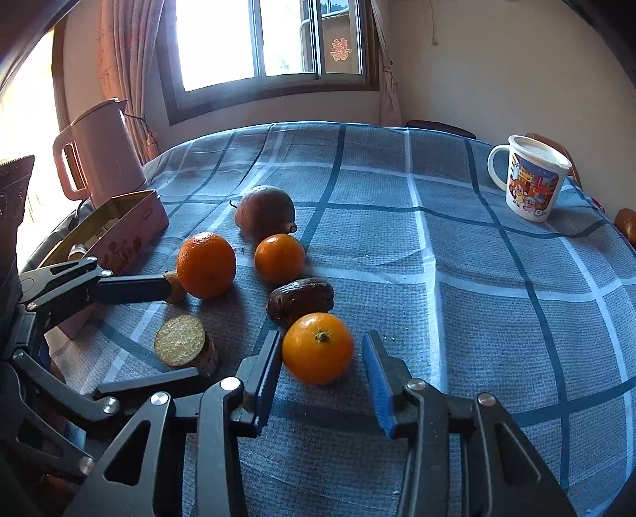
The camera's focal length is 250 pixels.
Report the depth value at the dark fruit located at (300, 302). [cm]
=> 12.7 centimeters.
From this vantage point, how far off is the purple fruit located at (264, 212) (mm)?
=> 180 millimeters from the camera.
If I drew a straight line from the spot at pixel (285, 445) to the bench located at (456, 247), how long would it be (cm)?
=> Around 20.1 centimeters.
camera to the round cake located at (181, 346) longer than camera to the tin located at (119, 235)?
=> no
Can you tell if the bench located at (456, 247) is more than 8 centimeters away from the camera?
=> yes
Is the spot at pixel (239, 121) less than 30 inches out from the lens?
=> no
